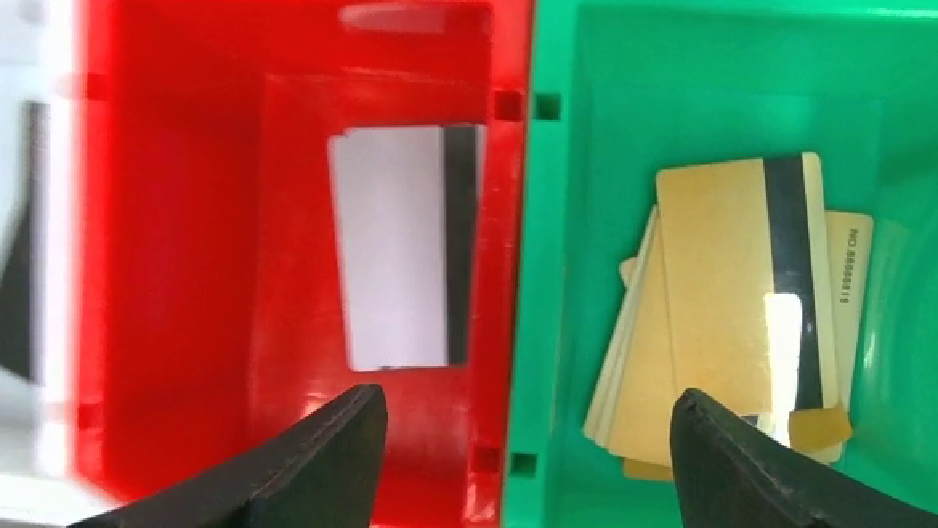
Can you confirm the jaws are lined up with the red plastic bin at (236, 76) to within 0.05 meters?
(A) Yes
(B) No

(B)

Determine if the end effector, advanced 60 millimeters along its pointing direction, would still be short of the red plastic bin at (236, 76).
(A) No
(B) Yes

(B)

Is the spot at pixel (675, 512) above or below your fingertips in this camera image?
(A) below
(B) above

(A)

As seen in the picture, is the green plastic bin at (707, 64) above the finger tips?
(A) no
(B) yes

(B)

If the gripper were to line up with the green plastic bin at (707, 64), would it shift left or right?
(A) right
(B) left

(A)

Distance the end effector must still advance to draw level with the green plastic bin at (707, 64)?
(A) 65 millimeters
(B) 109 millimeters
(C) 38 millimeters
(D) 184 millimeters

(B)

